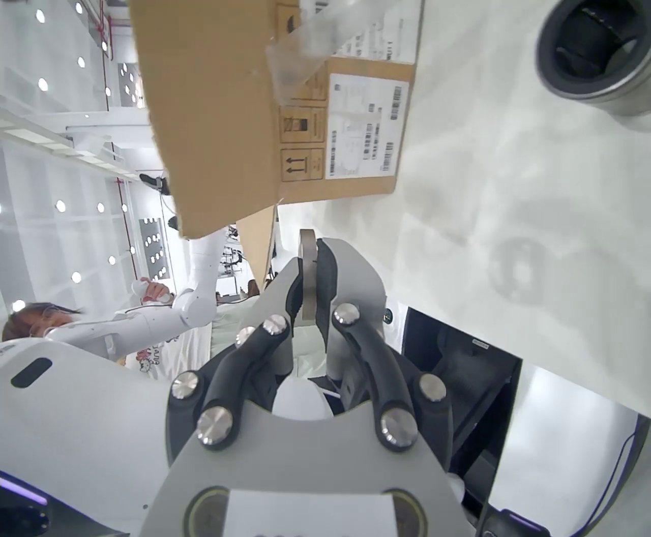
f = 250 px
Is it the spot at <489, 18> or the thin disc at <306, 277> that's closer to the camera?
The thin disc at <306, 277>
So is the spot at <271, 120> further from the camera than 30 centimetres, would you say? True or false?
False
